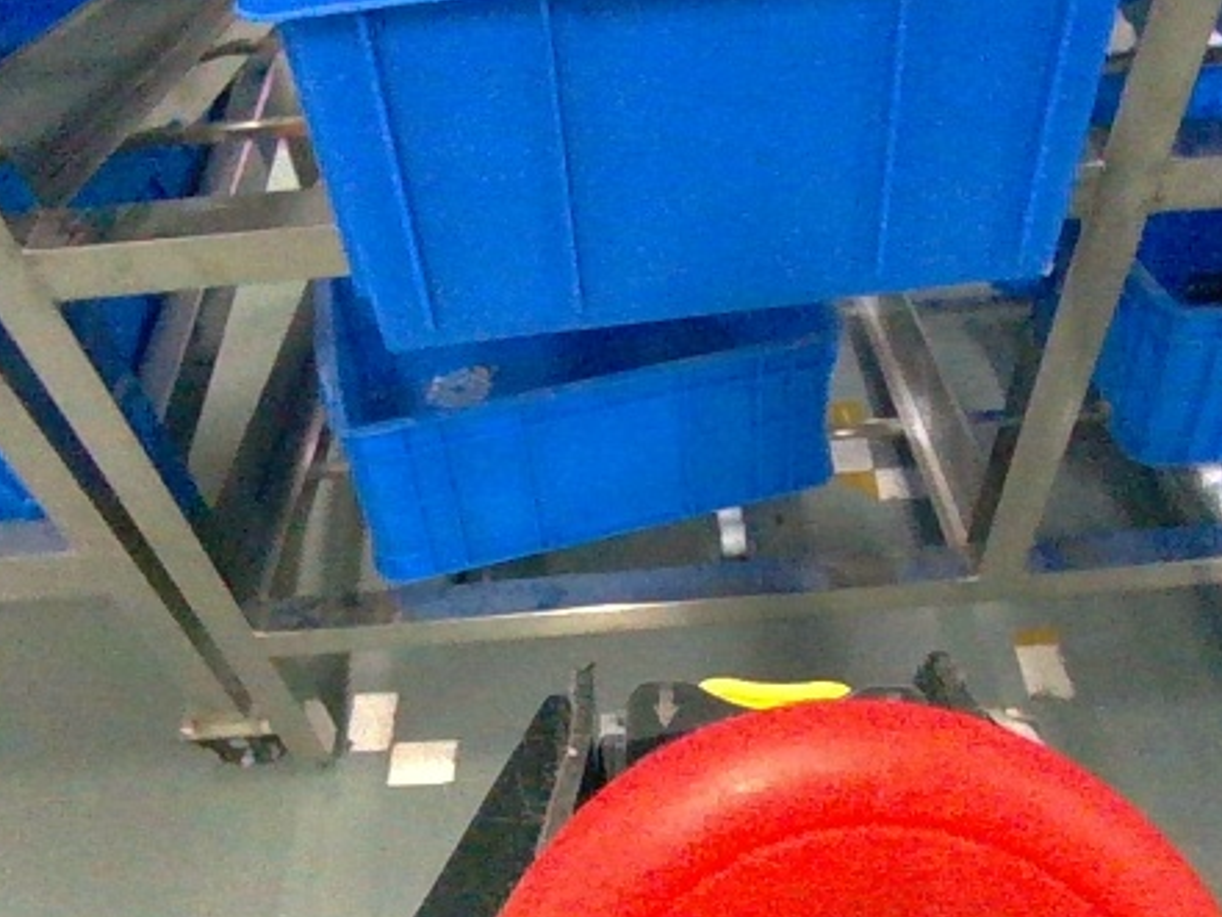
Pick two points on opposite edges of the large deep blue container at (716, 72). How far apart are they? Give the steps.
Physical size ≈ 31.4 cm
Edges: (297, 72), (1095, 72)
Size in pixels = 1095 - 297 = 798 px
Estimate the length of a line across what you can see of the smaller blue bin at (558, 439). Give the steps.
Physical size ≈ 41.9 cm
Edges: (335, 429), (828, 452)
Size in pixels = sqrt((828 - 335)^2 + (452 - 429)^2) = 494 px
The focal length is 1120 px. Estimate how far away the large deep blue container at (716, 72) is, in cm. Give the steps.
Depth = focal length * physical size / size in pixels = 1120 * 31.4 / 798 = 44.1 cm
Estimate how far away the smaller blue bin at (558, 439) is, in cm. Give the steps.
Depth = focal length * physical size / size in pixels = 1120 * 41.9 / 494 = 95.0 cm
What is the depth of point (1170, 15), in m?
0.556
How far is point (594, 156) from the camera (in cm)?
44.9
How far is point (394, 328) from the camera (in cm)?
49.9
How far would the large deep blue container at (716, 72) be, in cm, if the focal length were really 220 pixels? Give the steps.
Depth = focal length * physical size / size in pixels = 220 * 31.4 / 798 = 8.7 cm
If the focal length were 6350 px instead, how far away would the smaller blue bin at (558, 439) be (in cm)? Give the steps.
Depth = focal length * physical size / size in pixels = 6350 * 41.9 / 494 = 538.6 cm
